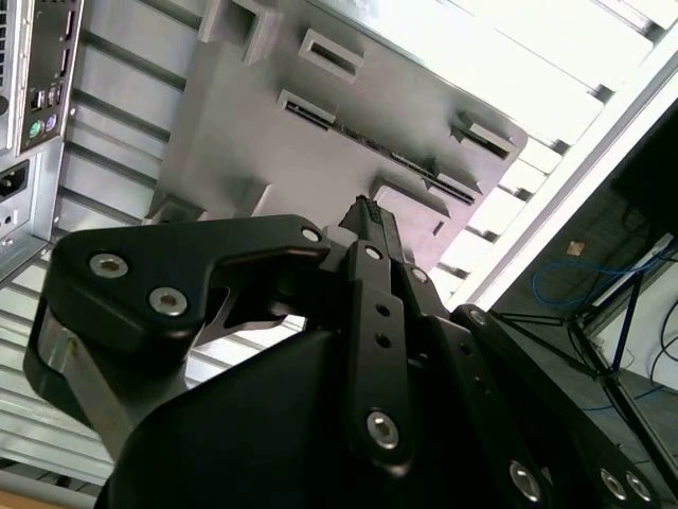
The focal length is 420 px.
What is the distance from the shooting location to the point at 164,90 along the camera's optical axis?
10.96 inches

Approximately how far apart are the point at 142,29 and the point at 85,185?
5.00 inches

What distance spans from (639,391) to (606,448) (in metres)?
1.73

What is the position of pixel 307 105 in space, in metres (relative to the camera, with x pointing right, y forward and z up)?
(-0.018, 0.249, 0.086)

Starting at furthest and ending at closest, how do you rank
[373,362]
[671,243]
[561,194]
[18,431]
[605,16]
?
1. [671,243]
2. [18,431]
3. [561,194]
4. [605,16]
5. [373,362]

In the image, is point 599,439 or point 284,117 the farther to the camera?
point 284,117

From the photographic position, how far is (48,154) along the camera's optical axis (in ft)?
0.97

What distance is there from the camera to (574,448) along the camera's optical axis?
0.09 meters

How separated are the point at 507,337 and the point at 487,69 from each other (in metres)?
0.20

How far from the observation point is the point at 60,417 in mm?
468

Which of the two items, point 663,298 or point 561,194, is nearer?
point 561,194

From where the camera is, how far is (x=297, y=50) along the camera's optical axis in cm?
25.5

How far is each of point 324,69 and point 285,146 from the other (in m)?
0.07

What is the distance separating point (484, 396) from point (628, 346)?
4.885 ft

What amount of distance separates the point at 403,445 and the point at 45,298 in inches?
2.70

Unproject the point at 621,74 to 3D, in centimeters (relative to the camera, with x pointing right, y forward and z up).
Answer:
(17.7, 25.9, 11.0)

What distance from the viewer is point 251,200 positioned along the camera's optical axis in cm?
29.8

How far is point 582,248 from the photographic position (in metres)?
1.24

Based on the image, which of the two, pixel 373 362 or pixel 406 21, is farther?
pixel 406 21

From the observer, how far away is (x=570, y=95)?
0.875 feet

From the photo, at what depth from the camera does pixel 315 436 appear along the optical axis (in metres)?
0.07

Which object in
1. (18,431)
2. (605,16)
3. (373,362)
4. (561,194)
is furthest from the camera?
(18,431)

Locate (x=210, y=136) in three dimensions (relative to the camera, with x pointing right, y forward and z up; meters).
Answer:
(-0.087, 0.287, 0.079)
